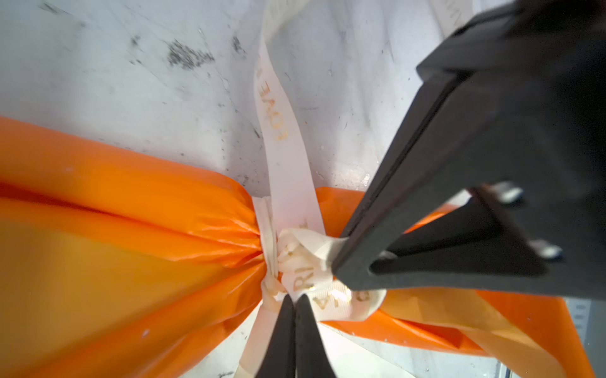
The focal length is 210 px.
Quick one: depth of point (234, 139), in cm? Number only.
14.6
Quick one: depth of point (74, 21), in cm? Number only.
12.2
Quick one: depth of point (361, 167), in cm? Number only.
17.2
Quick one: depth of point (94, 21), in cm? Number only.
12.4
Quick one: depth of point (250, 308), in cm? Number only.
11.7
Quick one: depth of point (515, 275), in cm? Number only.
6.5
